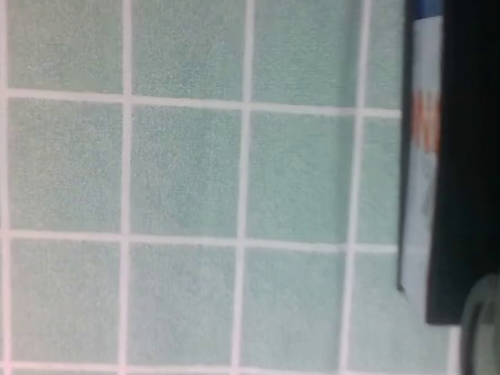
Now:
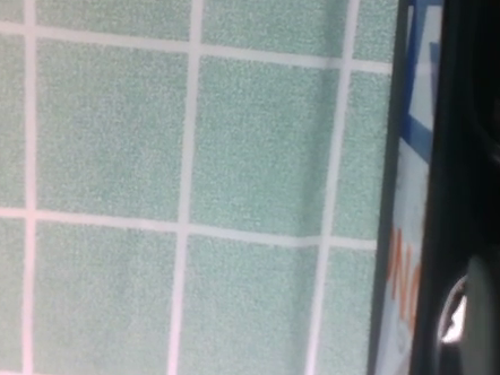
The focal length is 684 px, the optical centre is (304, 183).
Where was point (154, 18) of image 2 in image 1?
out of view
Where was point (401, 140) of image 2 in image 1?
[415, 22]
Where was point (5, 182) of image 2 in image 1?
[107, 72]
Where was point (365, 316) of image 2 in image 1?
[394, 175]
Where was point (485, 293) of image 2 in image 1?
on the gripper
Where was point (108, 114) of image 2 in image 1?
[186, 14]
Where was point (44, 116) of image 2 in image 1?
[138, 17]
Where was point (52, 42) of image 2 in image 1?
out of view
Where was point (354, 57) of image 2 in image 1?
out of view
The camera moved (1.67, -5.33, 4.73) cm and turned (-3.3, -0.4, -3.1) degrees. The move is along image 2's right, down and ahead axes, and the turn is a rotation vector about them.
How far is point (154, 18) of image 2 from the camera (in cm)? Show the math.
Same point in image 1: out of view, so can't triangulate
Estimated depth ≈ 17.1 cm
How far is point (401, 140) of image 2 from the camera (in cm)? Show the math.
Same point in image 1: (415, 22)
Lens distortion: small
Corrected for the turn = (415, 22) rotated by (3.3, 0.4, 3.1) degrees = (431, -14)
Shift in y = -14 - 140 = -154 px
Pixels from centre = -14 - 183 = -197 px
Depth = (focal length * move down - pixels from centre * move ahead) / shift = (684 * (-5.33) - (-197) * 4.73) / (-154) = (-3645.72 - (-931.81)) / (-154) = -2713.91 / (-154) = 17.6 cm
